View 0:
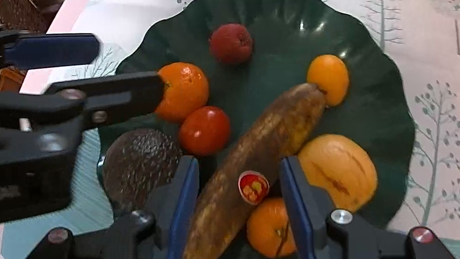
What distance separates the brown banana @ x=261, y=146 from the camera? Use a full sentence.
From the viewpoint of this photo, the brown banana @ x=261, y=146 is 6.5 inches away.
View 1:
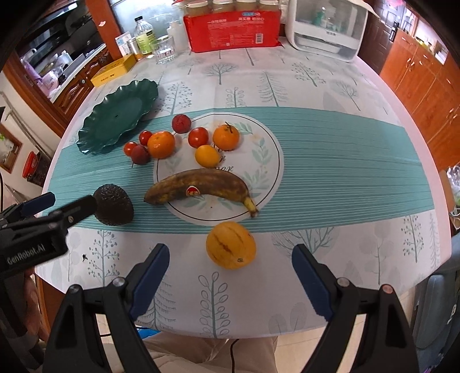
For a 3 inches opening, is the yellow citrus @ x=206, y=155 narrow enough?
yes
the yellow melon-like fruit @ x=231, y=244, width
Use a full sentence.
Side to side, the width of the yellow melon-like fruit @ x=231, y=244 is about 2.1 inches.
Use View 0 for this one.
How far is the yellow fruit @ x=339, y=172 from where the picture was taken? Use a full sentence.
Relative to the camera, the yellow fruit @ x=339, y=172 sits at a depth of 5.5 inches.
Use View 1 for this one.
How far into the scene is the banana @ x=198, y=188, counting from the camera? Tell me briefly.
From the lens, the banana @ x=198, y=188 is about 8.5 inches away.
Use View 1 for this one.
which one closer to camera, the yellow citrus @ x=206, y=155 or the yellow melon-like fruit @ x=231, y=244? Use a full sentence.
Of the two, the yellow citrus @ x=206, y=155 and the yellow melon-like fruit @ x=231, y=244, the one nearest the camera is the yellow melon-like fruit.
